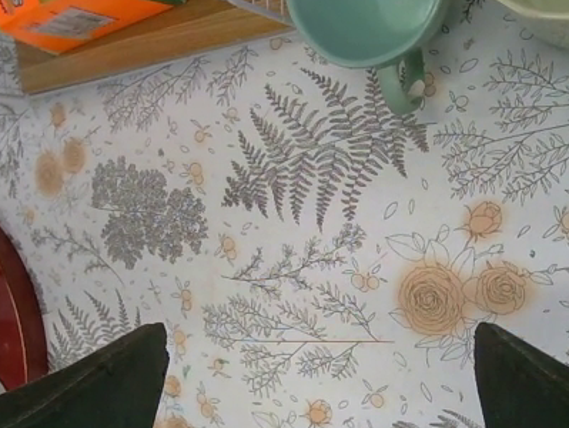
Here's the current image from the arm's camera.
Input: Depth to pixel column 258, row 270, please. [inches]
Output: 15.4
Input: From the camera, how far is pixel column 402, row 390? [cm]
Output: 33.3
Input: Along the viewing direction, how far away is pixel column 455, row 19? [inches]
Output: 11.8
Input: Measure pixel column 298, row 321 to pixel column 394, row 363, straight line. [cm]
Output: 7.2
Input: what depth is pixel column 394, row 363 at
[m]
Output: 0.335
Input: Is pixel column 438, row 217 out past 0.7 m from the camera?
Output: No.
